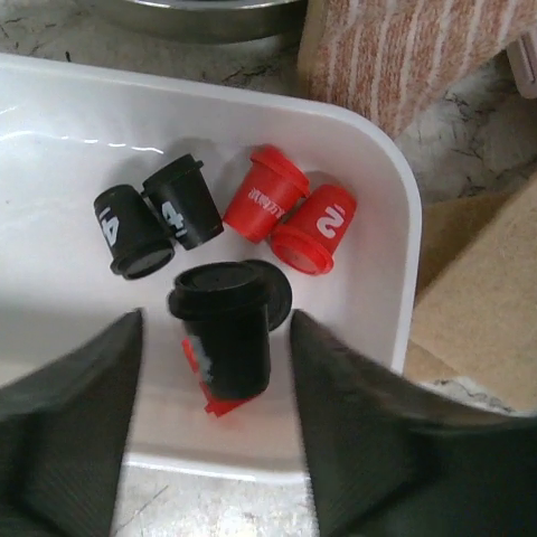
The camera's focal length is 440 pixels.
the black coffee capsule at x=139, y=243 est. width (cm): 2.7
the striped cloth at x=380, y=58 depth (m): 0.213
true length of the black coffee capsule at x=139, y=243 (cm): 4.8
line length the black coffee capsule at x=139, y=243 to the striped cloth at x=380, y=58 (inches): 5.8
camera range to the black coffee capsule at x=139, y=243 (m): 0.214
